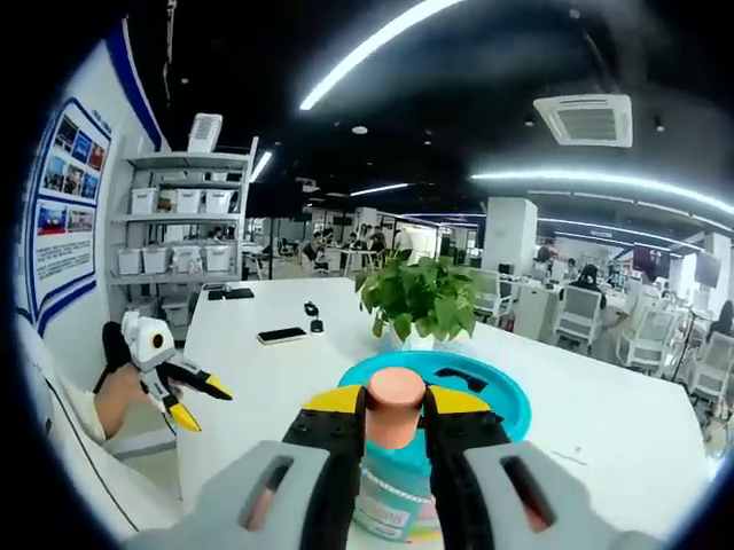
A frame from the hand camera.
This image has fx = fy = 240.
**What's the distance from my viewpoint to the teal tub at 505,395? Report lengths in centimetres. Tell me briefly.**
Looking through the camera, the teal tub at 505,395 is about 23 centimeters away.

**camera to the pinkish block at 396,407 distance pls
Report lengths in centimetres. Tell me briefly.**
Along the camera's viewing axis, the pinkish block at 396,407 is 10 centimeters out.

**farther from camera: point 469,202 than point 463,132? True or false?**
true

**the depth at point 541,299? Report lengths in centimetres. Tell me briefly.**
The distance from the camera to point 541,299 is 255 centimeters.

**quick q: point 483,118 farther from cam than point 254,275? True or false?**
false

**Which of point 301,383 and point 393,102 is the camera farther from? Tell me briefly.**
Between point 301,383 and point 393,102, the greater distance from the camera belongs to point 393,102.

